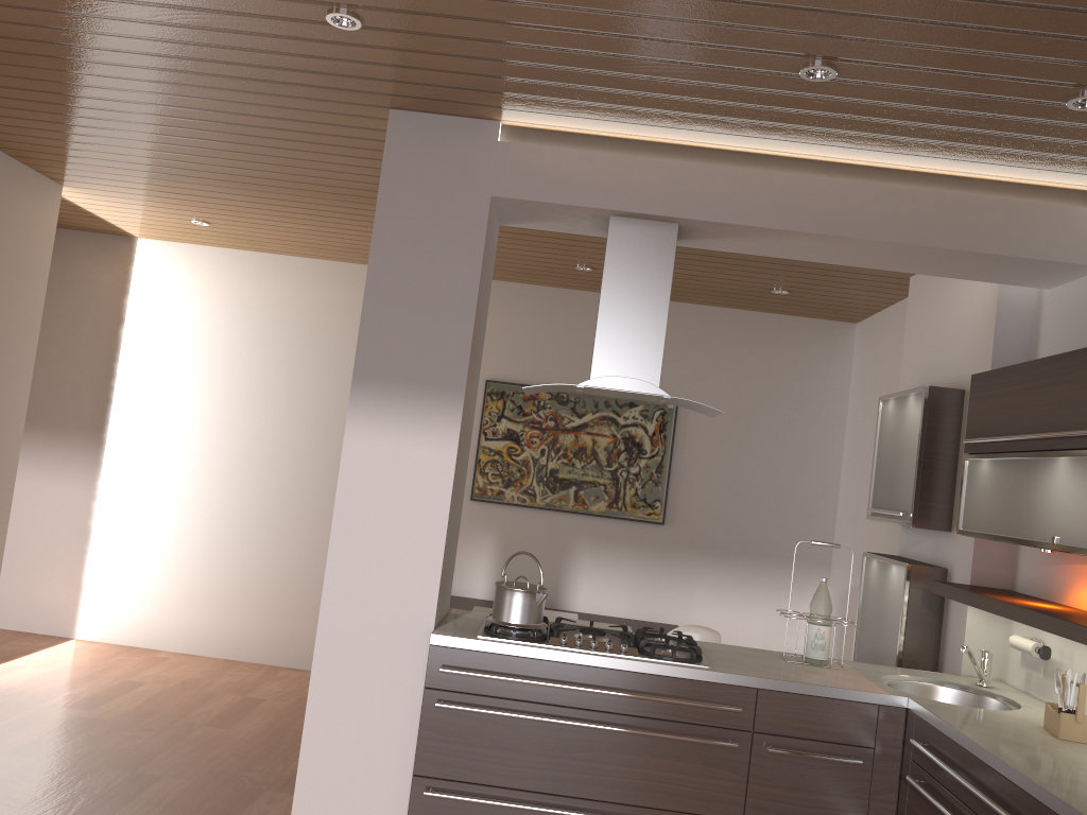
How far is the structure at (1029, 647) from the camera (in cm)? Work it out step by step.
Opposite edges: (1008, 640), (1051, 654)
Actual span ≈ 15.7 cm
Apparent span = √((1051 − 1008)² + (654 − 640)²) = 45 px
Focal length ≈ 940 px
Depth = focal length × actual span ÷ apparent span = 940 × 15.7 ÷ 45 = 328.0 cm
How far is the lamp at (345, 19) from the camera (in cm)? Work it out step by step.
Opposite edges: (333, 9), (356, 30)
Actual span ≈ 8.9 cm
Apparent span = √((356 − 333)² + (30 − 9)²) = 31 px
Depth = focal length × actual span ÷ apparent span = 940 × 8.9 ÷ 31 = 269.9 cm
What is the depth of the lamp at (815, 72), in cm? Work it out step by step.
Opposite edges: (799, 72), (837, 72)
Actual span ≈ 10.7 cm
Apparent span = 837 − 799 = 38 px
Depth = focal length × actual span ÷ apparent span = 940 × 10.7 ÷ 38 = 264.7 cm
